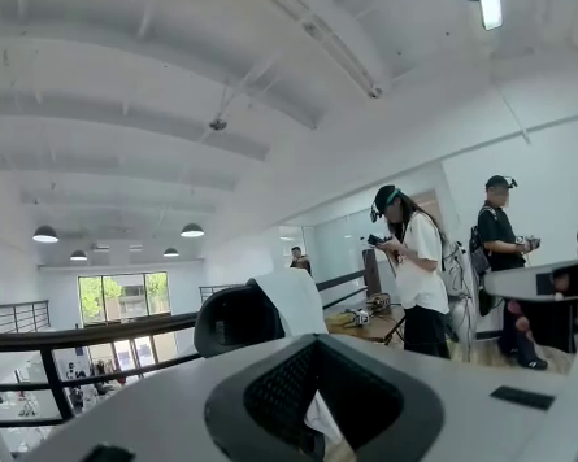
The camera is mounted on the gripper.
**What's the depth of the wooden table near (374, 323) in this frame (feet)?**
approx. 3.8 ft

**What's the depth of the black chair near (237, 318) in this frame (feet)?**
approx. 1.5 ft

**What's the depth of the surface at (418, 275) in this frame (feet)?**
approx. 3.4 ft

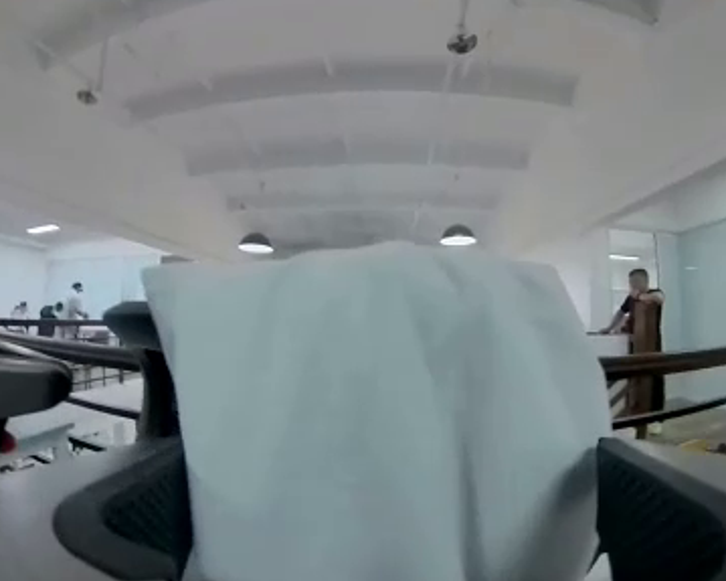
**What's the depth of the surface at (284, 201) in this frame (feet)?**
approx. 19.7 ft

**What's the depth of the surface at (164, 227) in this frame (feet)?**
approx. 17.9 ft

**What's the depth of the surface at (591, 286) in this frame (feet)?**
approx. 11.3 ft

